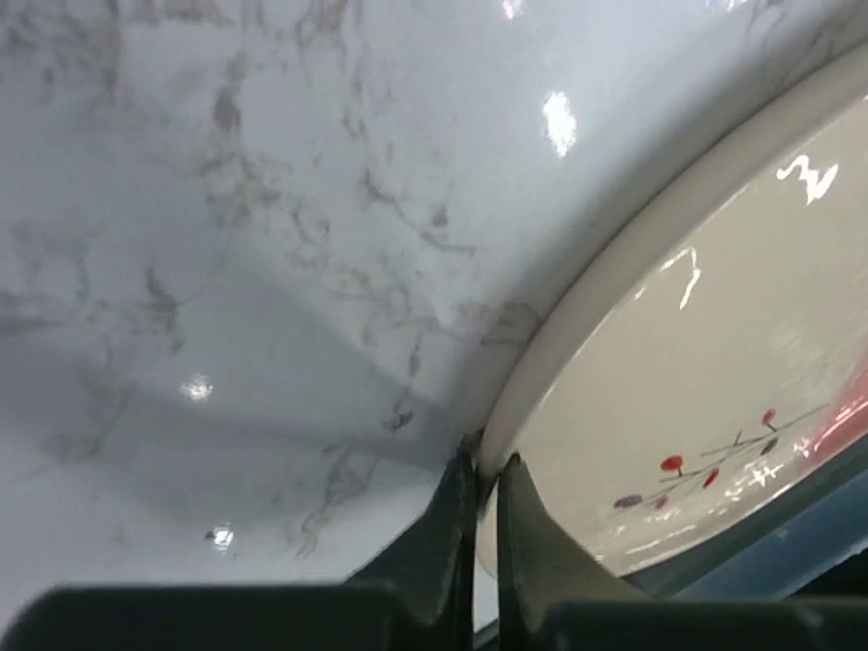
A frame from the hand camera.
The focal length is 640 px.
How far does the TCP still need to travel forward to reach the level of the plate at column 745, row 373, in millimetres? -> 34
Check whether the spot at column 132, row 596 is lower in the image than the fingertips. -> yes
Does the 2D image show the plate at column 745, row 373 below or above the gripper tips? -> above
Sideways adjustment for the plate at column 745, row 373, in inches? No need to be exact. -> right: 3
